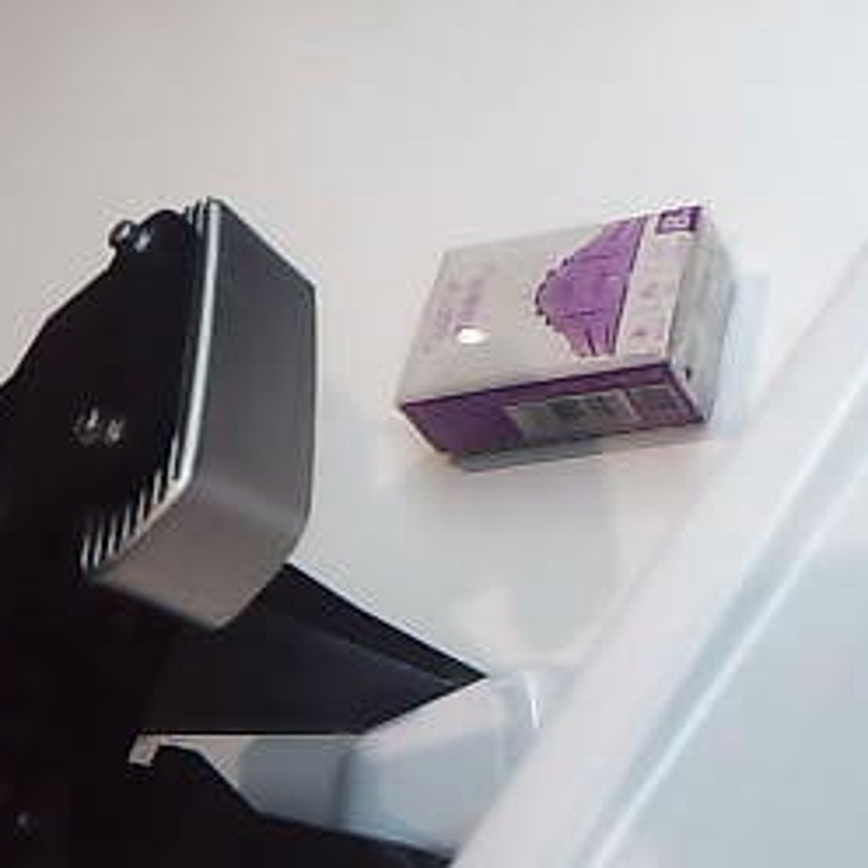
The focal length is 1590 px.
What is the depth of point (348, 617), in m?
0.332
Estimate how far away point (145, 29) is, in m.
0.671
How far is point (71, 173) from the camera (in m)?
0.608
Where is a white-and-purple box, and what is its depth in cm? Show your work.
Pixel: (554, 337)
Edges: (410, 357), (729, 308)
Apparent size = √((729 − 410)² + (357 − 308)²) = 323 px
Actual size ≈ 8.1 cm
Distance from the camera = focal length × actual size / apparent size = 1590 × 8.1 / 323 = 39.9 cm
